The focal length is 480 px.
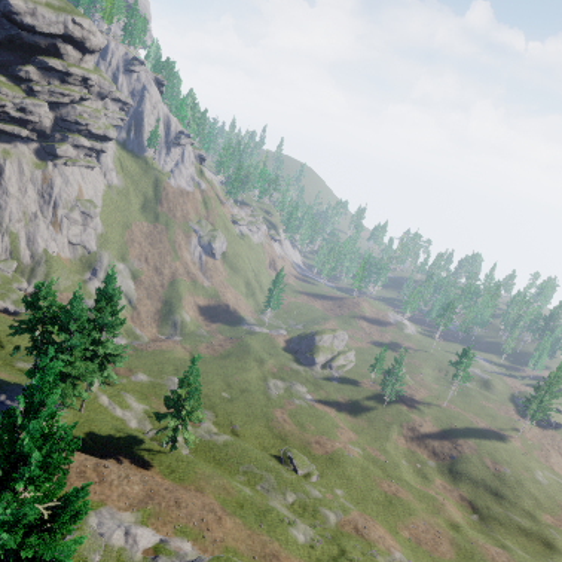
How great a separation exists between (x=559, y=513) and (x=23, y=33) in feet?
336

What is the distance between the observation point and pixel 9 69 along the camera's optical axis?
7217cm

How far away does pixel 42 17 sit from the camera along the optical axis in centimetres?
6930

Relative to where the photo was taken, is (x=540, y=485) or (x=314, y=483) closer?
(x=314, y=483)

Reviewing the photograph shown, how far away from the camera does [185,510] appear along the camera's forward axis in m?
36.6

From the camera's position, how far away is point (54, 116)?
78.2 metres

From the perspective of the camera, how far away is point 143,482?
3738 cm

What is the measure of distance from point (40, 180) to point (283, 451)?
58296 mm

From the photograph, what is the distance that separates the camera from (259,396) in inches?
2749

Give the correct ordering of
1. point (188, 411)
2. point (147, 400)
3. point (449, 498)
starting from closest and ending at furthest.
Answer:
point (188, 411)
point (147, 400)
point (449, 498)

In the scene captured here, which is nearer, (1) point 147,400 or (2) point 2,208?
(1) point 147,400

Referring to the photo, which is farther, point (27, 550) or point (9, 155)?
point (9, 155)

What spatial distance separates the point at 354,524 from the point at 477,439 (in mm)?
40219

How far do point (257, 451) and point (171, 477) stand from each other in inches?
605

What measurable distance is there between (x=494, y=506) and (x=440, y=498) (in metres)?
9.61

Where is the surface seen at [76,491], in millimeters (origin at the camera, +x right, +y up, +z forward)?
(-6195, -6360, 13818)

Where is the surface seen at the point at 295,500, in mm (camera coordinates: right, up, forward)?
(1224, -21817, 46866)

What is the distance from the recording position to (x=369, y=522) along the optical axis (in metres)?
48.8

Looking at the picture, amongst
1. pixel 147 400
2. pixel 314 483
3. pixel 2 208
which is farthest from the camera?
pixel 2 208

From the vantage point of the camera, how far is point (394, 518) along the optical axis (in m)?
53.0

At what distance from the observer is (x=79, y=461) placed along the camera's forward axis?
36562 millimetres

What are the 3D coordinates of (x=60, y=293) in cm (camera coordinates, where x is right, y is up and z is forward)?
(-3505, -213, 7287)

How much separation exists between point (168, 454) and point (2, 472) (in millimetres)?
34004
